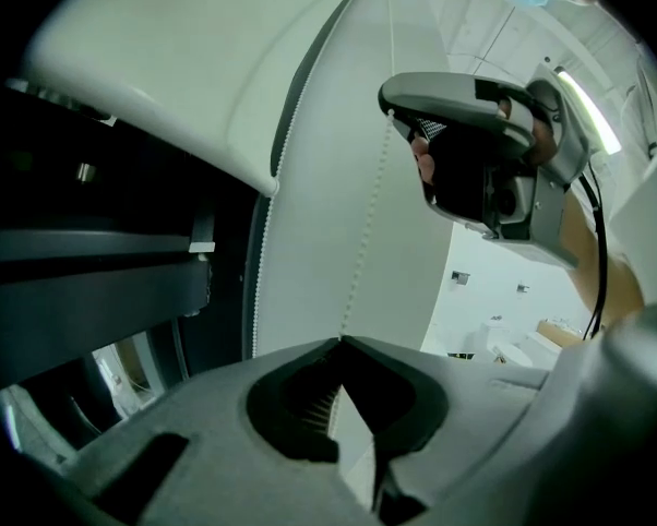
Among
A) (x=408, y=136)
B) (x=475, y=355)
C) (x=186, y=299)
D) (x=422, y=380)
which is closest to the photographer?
(x=422, y=380)

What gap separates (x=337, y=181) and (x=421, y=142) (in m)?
0.11

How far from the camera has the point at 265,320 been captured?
22.7cm

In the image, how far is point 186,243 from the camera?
0.417 ft

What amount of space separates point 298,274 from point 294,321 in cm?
6.9

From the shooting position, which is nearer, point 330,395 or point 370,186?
point 330,395

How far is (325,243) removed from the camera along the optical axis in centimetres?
20.3

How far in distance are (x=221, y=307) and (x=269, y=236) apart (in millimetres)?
112

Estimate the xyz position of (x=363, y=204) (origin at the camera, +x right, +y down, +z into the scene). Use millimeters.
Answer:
(42, -70, 188)

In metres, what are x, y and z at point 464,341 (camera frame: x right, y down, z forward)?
(1.629, 0.951, 1.532)

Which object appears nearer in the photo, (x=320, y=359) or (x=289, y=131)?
(x=320, y=359)

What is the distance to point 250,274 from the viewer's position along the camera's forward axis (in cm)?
18.7

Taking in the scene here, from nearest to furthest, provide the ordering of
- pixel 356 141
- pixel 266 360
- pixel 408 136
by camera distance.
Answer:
pixel 266 360 < pixel 408 136 < pixel 356 141

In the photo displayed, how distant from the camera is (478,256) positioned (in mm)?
1434

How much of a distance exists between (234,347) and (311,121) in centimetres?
32.9

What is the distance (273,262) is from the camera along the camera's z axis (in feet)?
0.70

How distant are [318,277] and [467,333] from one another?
7.453 ft

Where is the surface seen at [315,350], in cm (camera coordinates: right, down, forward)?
(-0.8, 5.2, 9.1)

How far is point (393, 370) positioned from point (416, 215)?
0.566 feet

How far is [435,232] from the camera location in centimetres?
17.9

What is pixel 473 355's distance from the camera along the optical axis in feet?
4.97

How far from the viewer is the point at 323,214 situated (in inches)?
7.80

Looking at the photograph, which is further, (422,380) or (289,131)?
(289,131)
